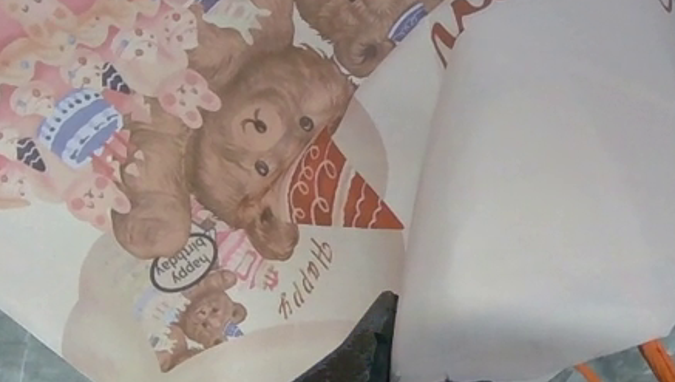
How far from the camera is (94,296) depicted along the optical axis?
0.950ft

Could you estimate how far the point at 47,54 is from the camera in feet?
0.963

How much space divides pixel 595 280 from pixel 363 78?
18.0 cm

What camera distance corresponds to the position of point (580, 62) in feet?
0.482

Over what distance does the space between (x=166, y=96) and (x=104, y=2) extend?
0.148ft

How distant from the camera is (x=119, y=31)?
0.966 ft

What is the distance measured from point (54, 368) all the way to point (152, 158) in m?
0.096

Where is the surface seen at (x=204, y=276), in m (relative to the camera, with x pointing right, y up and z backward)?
(-0.054, -0.036, -0.287)

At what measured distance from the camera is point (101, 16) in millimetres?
294

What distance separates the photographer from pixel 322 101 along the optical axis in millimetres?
292

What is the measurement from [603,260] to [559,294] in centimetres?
1.2

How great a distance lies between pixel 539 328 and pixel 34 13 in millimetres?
252

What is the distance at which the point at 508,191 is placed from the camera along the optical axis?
134mm

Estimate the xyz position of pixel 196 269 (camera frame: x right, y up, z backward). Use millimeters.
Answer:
(-57, -33, -288)

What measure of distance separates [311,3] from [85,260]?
143 millimetres

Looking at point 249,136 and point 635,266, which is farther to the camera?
point 249,136

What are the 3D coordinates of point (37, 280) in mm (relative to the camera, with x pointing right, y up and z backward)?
(-121, -37, -292)

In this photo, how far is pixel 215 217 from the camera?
29.0cm

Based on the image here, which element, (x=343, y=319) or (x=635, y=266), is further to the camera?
(x=343, y=319)

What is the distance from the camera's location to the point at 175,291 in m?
0.287

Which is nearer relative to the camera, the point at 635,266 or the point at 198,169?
the point at 635,266
